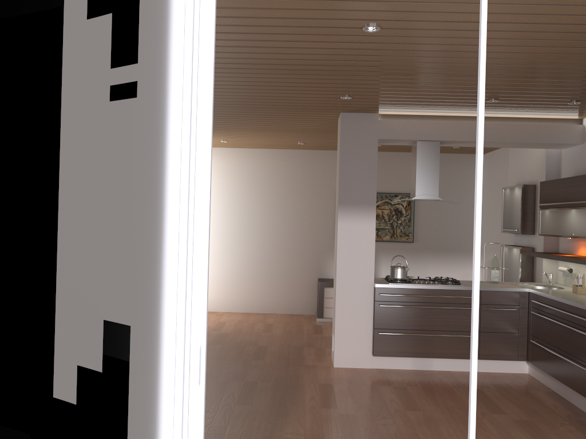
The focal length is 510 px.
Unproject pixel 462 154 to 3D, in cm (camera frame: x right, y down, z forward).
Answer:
(276, -107, 827)

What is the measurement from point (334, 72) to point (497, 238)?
4.77m

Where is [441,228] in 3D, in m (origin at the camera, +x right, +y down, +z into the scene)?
(2.42, 0.14, 8.28)

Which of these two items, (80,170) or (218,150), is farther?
(218,150)

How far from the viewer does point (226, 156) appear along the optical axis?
8336 mm

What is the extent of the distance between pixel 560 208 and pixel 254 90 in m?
3.28

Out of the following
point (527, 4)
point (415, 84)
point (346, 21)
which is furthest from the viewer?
point (415, 84)

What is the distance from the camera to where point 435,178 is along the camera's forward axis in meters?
5.43

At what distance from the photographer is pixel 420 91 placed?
4.41 meters

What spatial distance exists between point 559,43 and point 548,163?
2986 mm

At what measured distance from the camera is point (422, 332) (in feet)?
17.3

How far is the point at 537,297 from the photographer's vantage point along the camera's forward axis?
5.06m

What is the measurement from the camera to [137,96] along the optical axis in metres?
1.94

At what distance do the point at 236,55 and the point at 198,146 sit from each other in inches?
72.1

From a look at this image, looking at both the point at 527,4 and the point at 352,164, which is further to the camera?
the point at 352,164

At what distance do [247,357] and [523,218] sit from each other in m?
3.63

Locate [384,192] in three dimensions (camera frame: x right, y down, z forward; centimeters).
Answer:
(150, -43, 827)

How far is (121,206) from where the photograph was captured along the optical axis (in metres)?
1.94

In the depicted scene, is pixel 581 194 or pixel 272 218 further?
pixel 272 218

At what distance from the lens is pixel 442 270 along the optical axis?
8.27 meters

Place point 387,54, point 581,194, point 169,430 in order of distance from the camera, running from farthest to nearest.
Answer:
point 581,194
point 387,54
point 169,430

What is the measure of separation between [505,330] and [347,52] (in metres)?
3.44

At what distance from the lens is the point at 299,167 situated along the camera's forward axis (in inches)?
327
